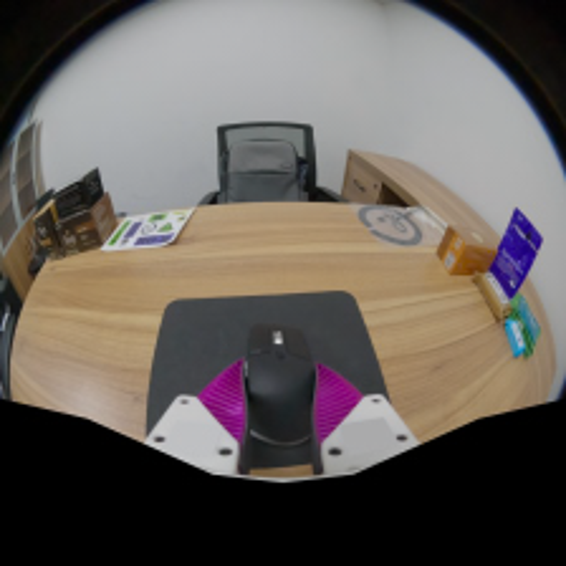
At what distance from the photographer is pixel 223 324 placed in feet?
0.825

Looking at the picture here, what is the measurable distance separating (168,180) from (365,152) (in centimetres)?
137.9

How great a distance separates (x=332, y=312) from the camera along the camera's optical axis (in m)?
0.271

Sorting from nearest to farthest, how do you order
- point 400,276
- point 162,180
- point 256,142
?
point 400,276, point 256,142, point 162,180

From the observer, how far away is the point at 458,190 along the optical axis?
0.786 metres

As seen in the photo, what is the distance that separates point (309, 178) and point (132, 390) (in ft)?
3.048

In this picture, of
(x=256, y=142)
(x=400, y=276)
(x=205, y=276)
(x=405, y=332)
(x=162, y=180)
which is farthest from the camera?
(x=162, y=180)

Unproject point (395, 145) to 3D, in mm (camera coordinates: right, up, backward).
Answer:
(828, 1011, -1239)

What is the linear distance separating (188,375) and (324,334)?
0.521ft

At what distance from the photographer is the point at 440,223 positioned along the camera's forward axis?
1.616 feet

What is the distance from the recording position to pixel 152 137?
1094 mm

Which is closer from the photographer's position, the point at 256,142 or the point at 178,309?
the point at 178,309

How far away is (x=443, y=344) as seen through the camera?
0.784 ft

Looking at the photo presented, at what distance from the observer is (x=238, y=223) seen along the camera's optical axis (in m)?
0.413

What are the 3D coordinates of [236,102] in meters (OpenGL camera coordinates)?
(-0.306, 1.168, -1.047)

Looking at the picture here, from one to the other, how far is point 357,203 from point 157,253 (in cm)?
100.9

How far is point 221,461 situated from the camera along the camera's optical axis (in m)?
0.057

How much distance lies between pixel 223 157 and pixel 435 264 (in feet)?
2.567

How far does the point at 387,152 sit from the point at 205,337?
1.802 meters

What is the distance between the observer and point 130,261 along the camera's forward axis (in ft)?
1.067

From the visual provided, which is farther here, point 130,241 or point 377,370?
point 130,241

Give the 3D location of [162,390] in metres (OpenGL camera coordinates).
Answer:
(-0.126, -0.113, -0.186)

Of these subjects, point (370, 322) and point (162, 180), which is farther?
point (162, 180)
